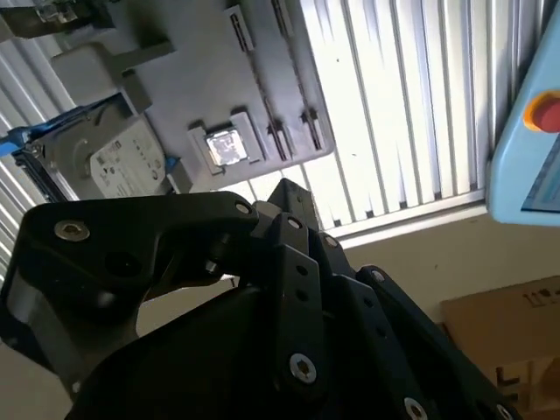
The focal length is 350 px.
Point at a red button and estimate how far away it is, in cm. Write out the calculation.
Pixel: (545, 118)
Endpoints: (546, 98), (546, 131)
Size in pixels = 131 - 98 = 33 px
Actual size ≈ 2.9 cm
Distance from the camera = focal length × actual size / size in pixels = 350 × 2.9 / 33 = 30.8 cm
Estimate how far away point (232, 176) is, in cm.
38.1
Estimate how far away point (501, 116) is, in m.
0.35
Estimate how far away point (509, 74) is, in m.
0.33
